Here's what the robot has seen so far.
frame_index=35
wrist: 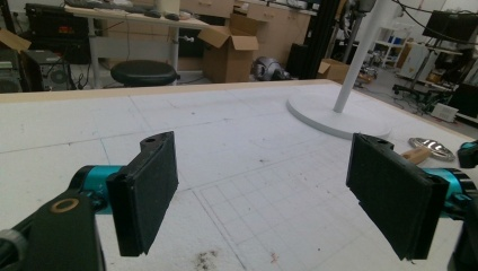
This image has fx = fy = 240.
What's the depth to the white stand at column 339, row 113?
49 cm.
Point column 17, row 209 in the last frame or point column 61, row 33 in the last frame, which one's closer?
Point column 17, row 209 in the last frame.
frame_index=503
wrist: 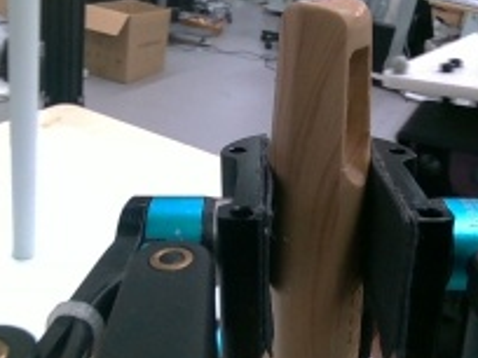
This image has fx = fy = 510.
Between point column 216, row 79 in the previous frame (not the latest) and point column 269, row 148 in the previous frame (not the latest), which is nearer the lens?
Point column 269, row 148 in the previous frame (not the latest).
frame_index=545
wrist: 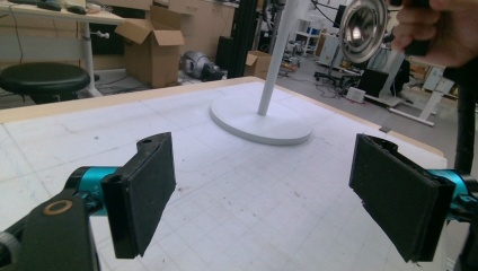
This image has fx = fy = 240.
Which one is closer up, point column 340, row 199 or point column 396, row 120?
Point column 340, row 199.
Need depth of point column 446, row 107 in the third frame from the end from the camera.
263 cm.
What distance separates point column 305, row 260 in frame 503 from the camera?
9 cm.
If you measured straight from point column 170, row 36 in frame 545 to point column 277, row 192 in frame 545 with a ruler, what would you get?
200 cm.
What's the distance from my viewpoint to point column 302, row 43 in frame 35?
324 cm.
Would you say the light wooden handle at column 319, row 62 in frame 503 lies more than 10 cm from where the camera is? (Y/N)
N.
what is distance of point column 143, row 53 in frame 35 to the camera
183 cm.
